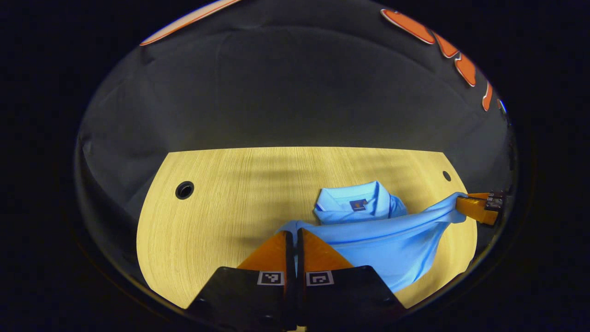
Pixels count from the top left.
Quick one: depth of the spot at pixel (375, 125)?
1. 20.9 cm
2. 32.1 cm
2
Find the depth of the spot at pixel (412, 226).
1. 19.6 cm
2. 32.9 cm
1
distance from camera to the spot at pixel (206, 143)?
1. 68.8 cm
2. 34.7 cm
2
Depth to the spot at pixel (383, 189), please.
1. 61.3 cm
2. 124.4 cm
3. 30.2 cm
3
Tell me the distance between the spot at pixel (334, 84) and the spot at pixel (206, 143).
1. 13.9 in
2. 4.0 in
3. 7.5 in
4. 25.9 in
1
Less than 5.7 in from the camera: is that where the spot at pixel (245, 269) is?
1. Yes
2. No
1
